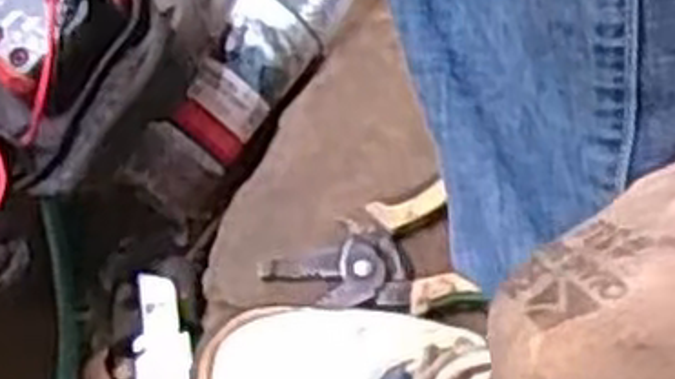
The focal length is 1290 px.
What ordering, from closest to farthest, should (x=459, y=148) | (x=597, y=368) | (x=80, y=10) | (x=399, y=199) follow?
1. (x=597, y=368)
2. (x=459, y=148)
3. (x=80, y=10)
4. (x=399, y=199)

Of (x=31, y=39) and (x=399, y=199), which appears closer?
(x=31, y=39)

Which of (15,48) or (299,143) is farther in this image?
(299,143)

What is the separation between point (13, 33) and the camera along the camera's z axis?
0.61m

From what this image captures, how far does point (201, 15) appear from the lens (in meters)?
0.66

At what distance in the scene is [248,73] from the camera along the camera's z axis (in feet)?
2.26

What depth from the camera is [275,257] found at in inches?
26.01

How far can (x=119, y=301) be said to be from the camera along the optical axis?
2.266 feet

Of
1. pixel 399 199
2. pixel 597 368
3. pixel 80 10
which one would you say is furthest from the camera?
pixel 399 199

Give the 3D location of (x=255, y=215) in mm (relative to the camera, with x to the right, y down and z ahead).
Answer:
(-43, 14, 681)

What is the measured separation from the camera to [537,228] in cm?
44.6

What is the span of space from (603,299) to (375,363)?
0.36 meters

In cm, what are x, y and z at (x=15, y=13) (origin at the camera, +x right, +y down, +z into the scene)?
(-15.5, -8.5, 61.0)

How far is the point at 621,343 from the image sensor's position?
219 millimetres

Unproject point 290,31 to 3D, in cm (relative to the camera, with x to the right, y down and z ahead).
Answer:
(-2.6, -8.5, 70.0)

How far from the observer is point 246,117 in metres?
0.70

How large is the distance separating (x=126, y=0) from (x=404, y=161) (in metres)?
0.17

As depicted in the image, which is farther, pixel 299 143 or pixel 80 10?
pixel 299 143

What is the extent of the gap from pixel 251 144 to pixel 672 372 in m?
0.51

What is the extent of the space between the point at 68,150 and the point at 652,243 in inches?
16.79

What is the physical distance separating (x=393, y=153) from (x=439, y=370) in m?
0.18

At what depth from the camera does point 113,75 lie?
0.61 metres

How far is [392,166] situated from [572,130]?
0.882 feet
